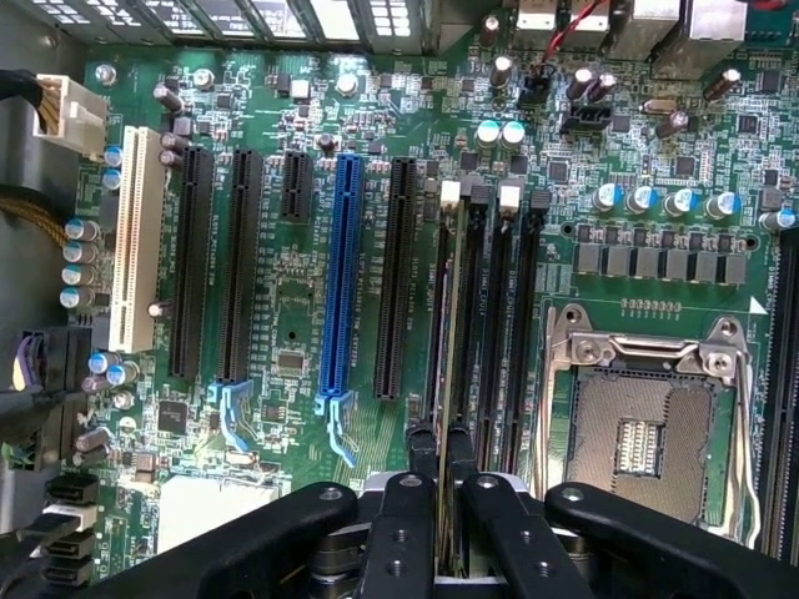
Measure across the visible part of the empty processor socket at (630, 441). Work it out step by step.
Physical size ≈ 4.9 cm
Opposite edges: (573, 435), (705, 451)
Size in the image = √((705 − 573)² + (451 − 435)²) = 133 px
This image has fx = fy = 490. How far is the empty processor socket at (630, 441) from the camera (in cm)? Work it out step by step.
Distance from the camera = focal length × physical size ÷ size in the image = 490 × 4.9 ÷ 133 = 18.1 cm
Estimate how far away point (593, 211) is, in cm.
18.5
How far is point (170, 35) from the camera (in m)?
0.19
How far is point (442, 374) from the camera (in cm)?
18.9
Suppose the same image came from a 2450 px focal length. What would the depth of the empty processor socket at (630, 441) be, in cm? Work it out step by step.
Distance from the camera = focal length × physical size ÷ size in the image = 2450 × 4.9 ÷ 133 = 90.3 cm
